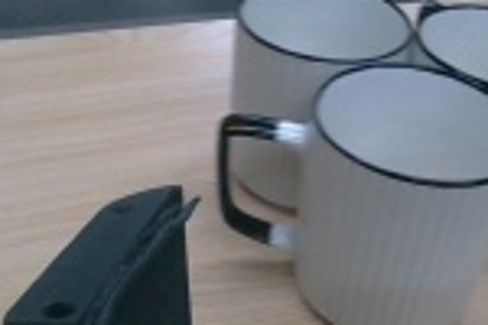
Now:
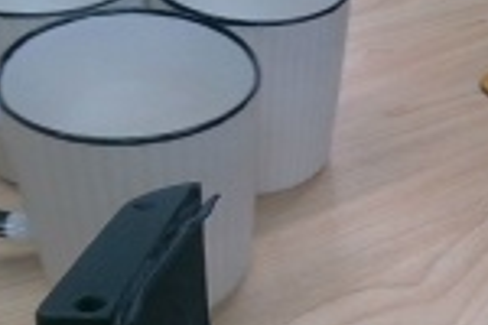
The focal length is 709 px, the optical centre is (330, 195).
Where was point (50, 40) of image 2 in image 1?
[351, 85]
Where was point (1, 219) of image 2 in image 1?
[266, 228]
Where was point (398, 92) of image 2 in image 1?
out of view
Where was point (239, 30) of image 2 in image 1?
out of view
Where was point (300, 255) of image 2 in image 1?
out of view
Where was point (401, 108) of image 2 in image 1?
out of view
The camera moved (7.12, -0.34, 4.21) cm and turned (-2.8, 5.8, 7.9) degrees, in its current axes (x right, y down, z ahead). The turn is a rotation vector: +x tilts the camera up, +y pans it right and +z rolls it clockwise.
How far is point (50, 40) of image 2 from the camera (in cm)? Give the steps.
Same point in image 1: (351, 85)
Lens distortion: small
With the camera's turn undone = (351, 85) rotated by (2.8, -5.8, -7.9) degrees = (261, 52)
Shift in x = 261 - 50 = 211 px
Pixels from centre = 261 - 330 = -69 px
Depth = (focal length * move right - pixels from centre * move ahead) / shift = (709 * 7.12 - (-69) * 4.21) / 211 = (5048.08 - (-290.49)) / 211 = 5338.57 / 211 = 25.3 cm
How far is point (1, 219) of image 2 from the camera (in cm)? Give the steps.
Same point in image 1: (266, 228)
Lens distortion: small
With the camera's turn undone = (266, 228) rotated by (2.8, -5.8, -7.9) degrees = (196, 207)
Shift in x = 196 - 1 = 195 px
Pixels from centre = 196 - 330 = -134 px
Depth = (focal length * move right - pixels from centre * move ahead) / shift = (709 * 7.12 - (-134) * 4.21) / 195 = (5048.08 - (-564.14)) / 195 = 5612.22 / 195 = 28.8 cm
